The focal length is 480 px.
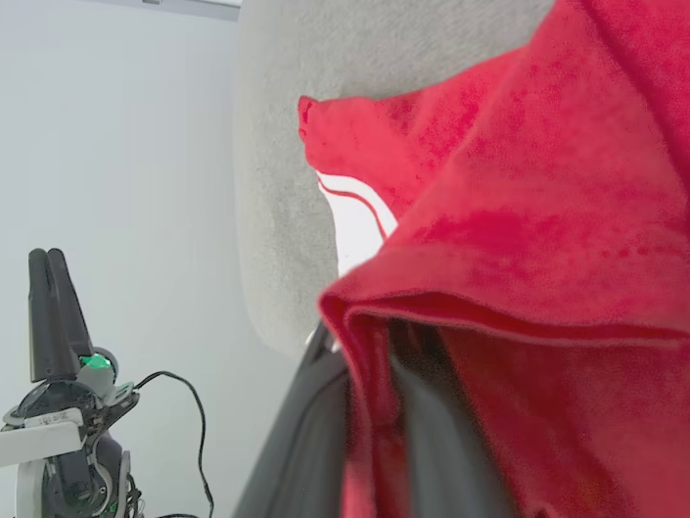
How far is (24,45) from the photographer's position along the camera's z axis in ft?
2.63

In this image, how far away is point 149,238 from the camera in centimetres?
82.1

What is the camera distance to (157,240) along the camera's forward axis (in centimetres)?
82.4

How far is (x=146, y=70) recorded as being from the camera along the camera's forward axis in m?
0.89

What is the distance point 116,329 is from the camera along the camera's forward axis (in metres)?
0.81

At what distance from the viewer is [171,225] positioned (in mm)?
833

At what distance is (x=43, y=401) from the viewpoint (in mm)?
317

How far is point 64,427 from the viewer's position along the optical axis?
307mm

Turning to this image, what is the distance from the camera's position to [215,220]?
33.28 inches
